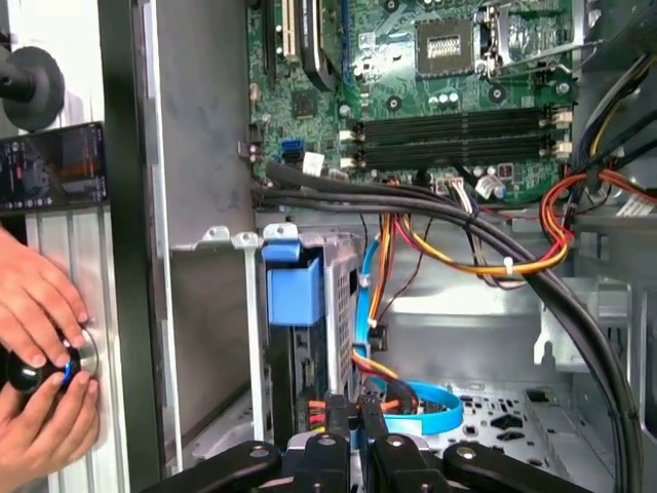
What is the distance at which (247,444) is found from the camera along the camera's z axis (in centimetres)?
10.8

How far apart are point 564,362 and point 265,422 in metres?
0.192

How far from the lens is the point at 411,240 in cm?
25.6

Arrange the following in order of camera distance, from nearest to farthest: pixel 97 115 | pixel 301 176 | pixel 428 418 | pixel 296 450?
pixel 296 450
pixel 428 418
pixel 301 176
pixel 97 115

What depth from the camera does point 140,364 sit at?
0.655 ft

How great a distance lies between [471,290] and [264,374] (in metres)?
0.193

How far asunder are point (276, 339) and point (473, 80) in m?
0.238

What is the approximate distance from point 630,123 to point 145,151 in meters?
0.316

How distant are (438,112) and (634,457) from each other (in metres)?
0.241

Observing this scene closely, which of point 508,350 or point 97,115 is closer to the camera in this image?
point 508,350

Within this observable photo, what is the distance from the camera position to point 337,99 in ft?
1.068

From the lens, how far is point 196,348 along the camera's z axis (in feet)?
0.854

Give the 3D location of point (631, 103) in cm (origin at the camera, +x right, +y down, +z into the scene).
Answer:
(21.2, -10.3, 28.0)

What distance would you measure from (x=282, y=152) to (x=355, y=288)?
0.445 ft

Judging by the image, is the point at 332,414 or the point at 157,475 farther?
the point at 157,475

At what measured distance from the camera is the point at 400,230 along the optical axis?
26.1 centimetres

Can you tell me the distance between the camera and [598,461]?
23.2cm

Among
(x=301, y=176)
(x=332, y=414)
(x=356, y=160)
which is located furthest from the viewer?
(x=356, y=160)

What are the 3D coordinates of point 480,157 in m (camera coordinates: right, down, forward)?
(0.111, -0.068, 0.296)

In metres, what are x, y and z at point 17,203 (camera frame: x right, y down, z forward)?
(-0.330, -0.050, 0.426)

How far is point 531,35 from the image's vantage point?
0.287 m

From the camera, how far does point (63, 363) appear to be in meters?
0.389

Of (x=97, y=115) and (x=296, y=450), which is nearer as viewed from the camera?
(x=296, y=450)
